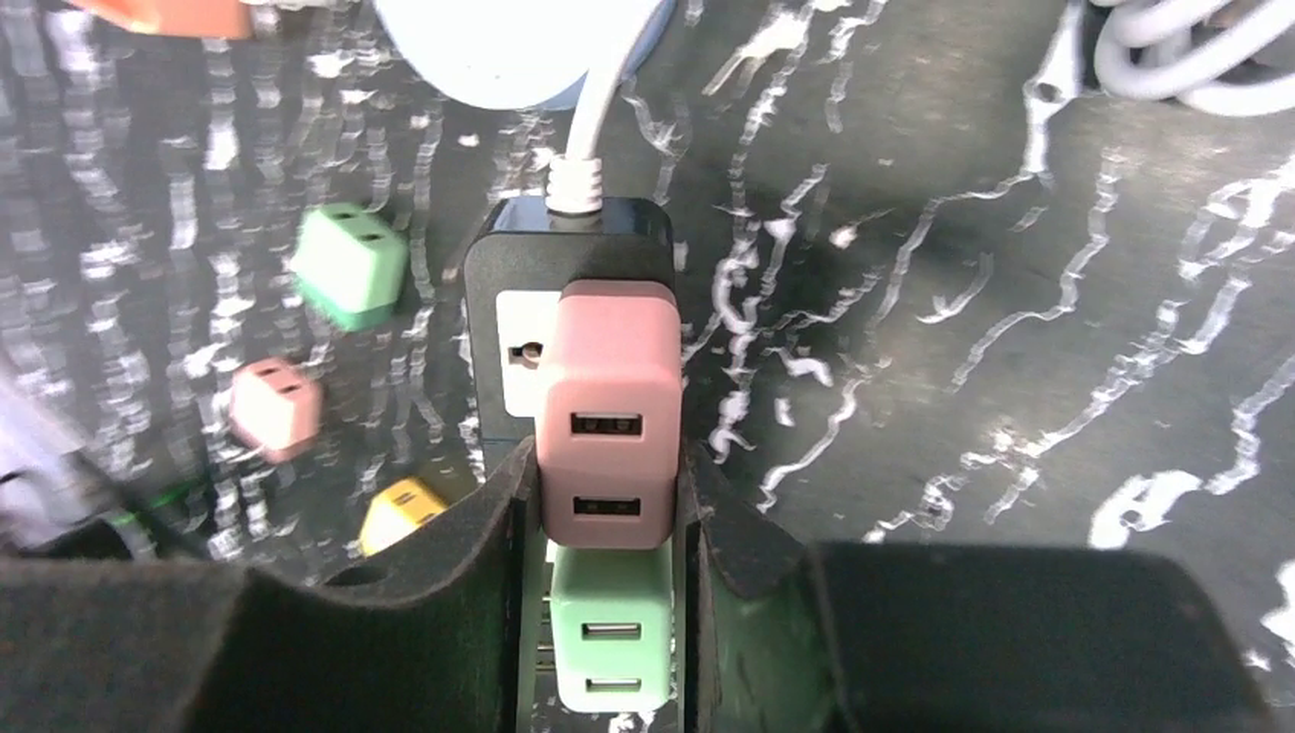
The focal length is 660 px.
Drag the yellow cube near (406,504) horizontally toward the nearest side edge of the frame. Which of its sides is at the back, left or right? Answer in JSON.
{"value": "right"}

Would the green plug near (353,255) have to move leftward in the picture to reach its centre? Answer in JSON.
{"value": "no"}

If the image is covered over from the bottom upward, is the green plug hidden before the yellow cube near (406,504)? Answer in JSON.
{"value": "no"}

